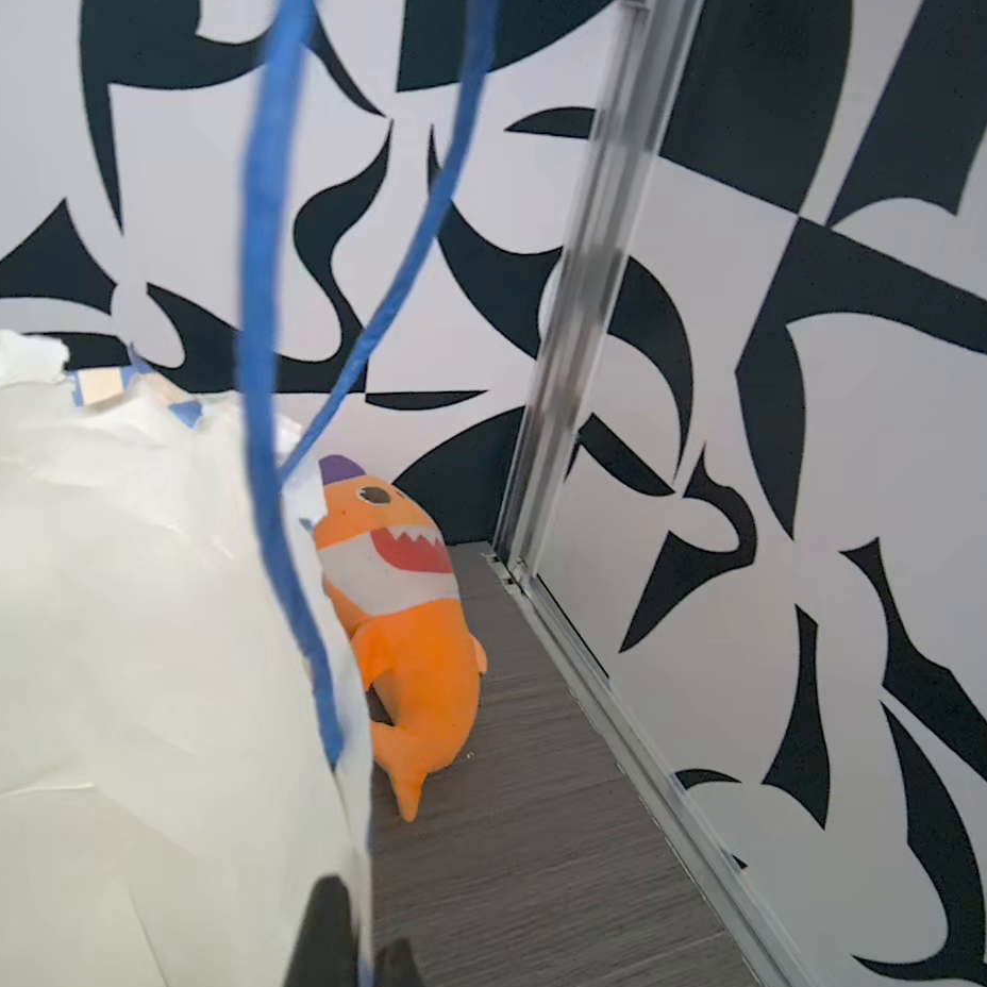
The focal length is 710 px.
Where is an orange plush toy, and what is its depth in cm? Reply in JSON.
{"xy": [388, 575], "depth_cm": 46.3}
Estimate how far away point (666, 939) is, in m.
0.378
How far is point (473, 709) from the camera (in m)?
0.445
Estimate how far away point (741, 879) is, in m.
0.470
